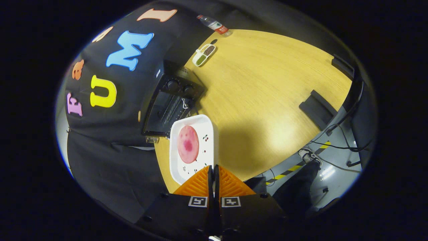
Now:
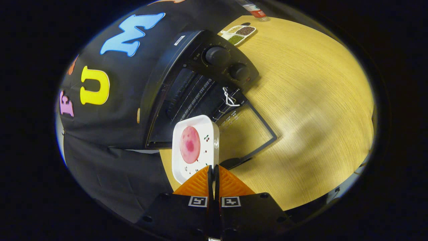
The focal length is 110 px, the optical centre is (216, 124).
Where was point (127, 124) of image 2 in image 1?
[129, 124]
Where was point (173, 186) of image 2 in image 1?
[162, 173]
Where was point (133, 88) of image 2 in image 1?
[135, 96]
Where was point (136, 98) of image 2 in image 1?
[137, 103]
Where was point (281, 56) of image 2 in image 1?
[223, 72]
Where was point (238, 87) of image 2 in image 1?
[192, 97]
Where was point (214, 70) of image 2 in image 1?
[173, 91]
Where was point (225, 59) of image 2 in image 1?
[176, 86]
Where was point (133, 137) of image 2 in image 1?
[134, 135]
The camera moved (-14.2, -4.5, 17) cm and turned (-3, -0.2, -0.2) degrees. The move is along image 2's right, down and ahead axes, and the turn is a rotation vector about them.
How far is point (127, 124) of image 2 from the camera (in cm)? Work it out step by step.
Match in image 1: (129, 124)
Lens distortion: too large to triangulate
Depth ≈ 62.0 cm
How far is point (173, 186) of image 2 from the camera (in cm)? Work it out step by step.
Match in image 1: (162, 173)
Lens distortion: too large to triangulate
Depth ≈ 52.6 cm
